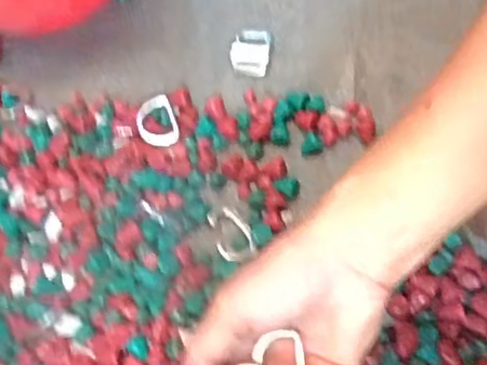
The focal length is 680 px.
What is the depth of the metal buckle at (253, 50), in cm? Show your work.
Opposite edges: (251, 29), (251, 77)
Physical span ≈ 3.4 cm
Span in the image = 77 − 29 = 48 px
Distance from the camera = focal length × physical span ÷ span in the image = 680 × 3.4 ÷ 48 = 48.2 cm
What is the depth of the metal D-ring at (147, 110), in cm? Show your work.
Opposite edges: (158, 94), (158, 147)
Physical span ≈ 3.5 cm
Span in the image = 147 − 94 = 53 px
Distance from the camera = focal length × physical span ÷ span in the image = 680 × 3.5 ÷ 53 = 44.9 cm
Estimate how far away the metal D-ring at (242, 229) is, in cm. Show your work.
Opposite edges: (224, 205), (241, 262)
Physical span ≈ 3.9 cm
Span in the image = √((241 − 224)² + (262 − 205)²) = 59 px
Distance from the camera = focal length × physical span ÷ span in the image = 680 × 3.9 ÷ 59 = 44.9 cm
